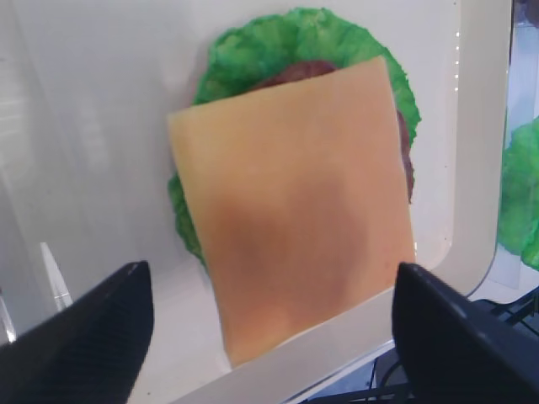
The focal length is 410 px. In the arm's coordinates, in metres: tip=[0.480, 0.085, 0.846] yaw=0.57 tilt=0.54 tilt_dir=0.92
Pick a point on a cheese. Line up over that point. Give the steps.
Cheese: at (290, 211)
Where the gripper would land: (248, 260)
Offset right in the image ~ 0.015 m
Offset up in the image ~ 0.016 m
Image right, in the arm's axes = (cos(yaw), sin(yaw)) = (cos(0.57), sin(0.57)) = (0.842, 0.540)
Image up, in the arm's axes = (-sin(yaw), cos(yaw)) = (-0.540, 0.842)
Move = offset right * image right + offset up * image up = 0.015 * (0.842, 0.540) + 0.016 * (-0.540, 0.842) = (0.004, 0.022) m
Target = tip + move = (0.480, 0.085) + (0.004, 0.022) = (0.484, 0.107) m
Distance to move = sqrt(0.004**2 + 0.022**2) = 0.022 m
Already lined up (within 0.02 m)? 0.022 >= 0.02, so no
